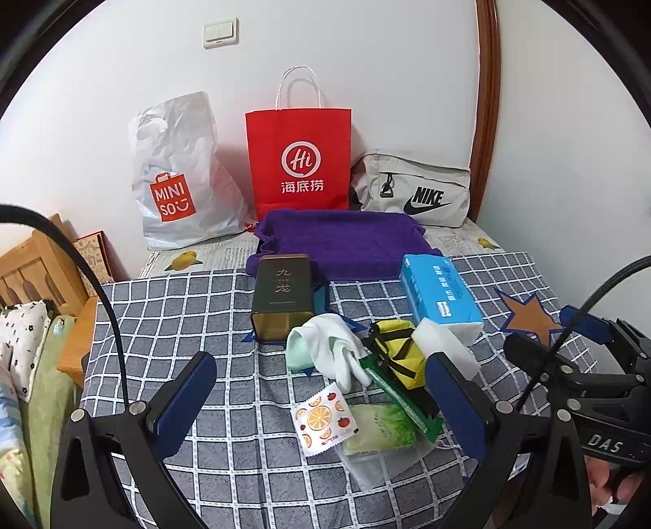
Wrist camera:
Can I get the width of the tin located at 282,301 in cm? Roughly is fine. 8 centimeters
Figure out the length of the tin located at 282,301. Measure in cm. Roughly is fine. 13 centimeters
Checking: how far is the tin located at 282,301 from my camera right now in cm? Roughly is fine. 30 centimeters
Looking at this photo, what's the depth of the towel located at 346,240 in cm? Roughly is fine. 53 centimeters
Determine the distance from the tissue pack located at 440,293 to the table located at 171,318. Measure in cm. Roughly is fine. 41 centimeters
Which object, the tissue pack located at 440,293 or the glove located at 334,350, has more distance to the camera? The tissue pack
